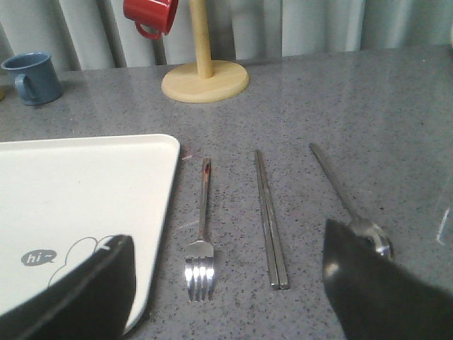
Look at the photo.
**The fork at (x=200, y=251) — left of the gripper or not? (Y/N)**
Y

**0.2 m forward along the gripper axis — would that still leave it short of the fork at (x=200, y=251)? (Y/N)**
N

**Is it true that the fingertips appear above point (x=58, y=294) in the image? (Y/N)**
Y

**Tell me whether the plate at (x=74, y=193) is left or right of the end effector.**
Left

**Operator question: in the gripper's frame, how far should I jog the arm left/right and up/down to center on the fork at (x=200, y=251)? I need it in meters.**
Left: 0.024 m and down: 0.105 m

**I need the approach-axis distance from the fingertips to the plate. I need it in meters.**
0.251 m

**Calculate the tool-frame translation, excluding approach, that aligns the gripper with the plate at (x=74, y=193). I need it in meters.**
Left: 0.170 m and down: 0.097 m

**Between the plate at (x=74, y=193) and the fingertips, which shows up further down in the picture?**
The fingertips

